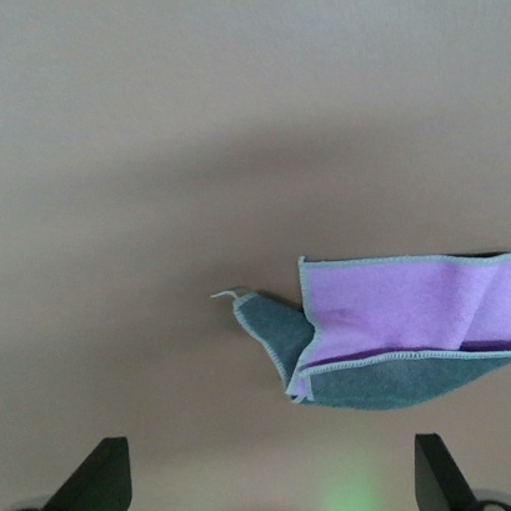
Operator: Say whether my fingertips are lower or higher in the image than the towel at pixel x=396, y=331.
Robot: lower
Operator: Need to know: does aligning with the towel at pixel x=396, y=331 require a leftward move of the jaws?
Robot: no
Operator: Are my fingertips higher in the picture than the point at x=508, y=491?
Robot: yes
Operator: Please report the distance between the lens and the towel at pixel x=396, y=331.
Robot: 38.6 centimeters
